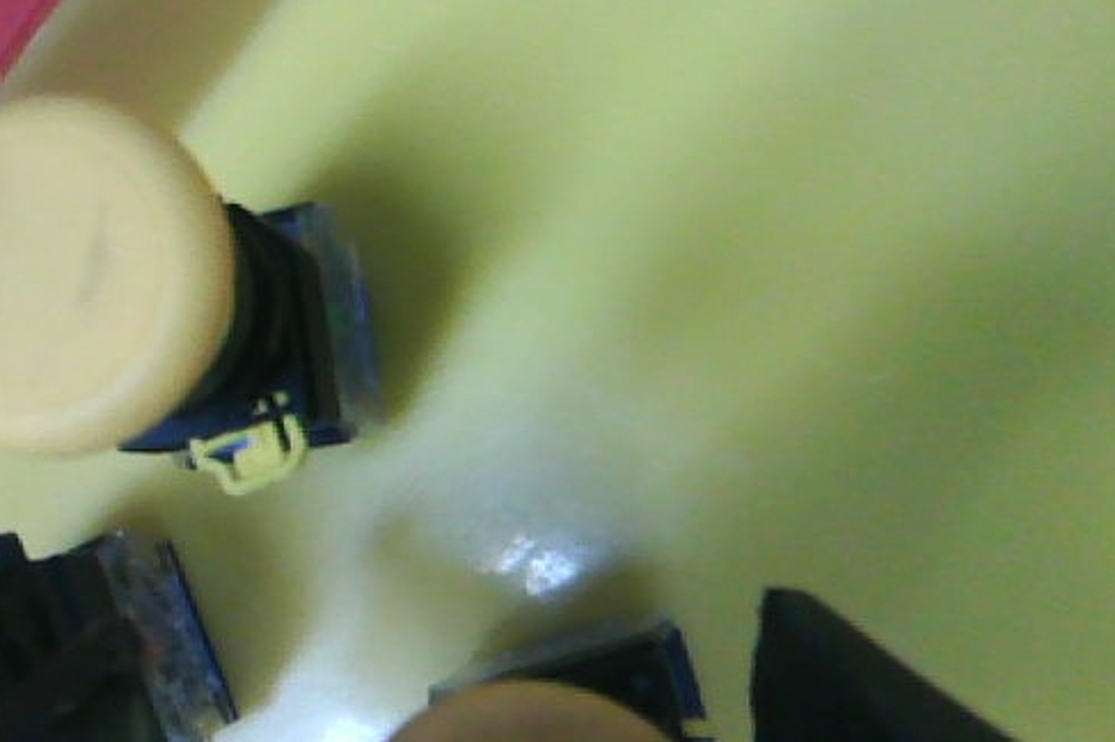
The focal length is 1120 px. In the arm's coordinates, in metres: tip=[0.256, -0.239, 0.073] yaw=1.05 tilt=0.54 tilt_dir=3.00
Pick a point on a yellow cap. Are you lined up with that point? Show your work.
Yellow cap: pixel (58, 250)
Going straight down, the gripper lands at: (468, 695)
Error right in the picture ≈ -0.038 m
Error up in the picture ≈ 0.045 m
Picture right, in the arm's axes = (cos(yaw), sin(yaw)) = (cos(1.05), sin(1.05)) = (0.498, 0.867)
Picture up, in the arm's axes = (-sin(yaw), cos(yaw)) = (-0.867, 0.498)
Move = error right * picture right + error up * picture up = -0.038 * (0.498, 0.867) + 0.045 * (-0.867, 0.498) = (-0.058, -0.011) m
Target = tip + move = (0.256, -0.239) + (-0.058, -0.011) = (0.198, -0.250) m
Length of the move = sqrt((-0.058)^2 + (-0.011)^2) = 0.059 m
Lined up (within 0.02 m)? 0.059 >= 0.02, so no
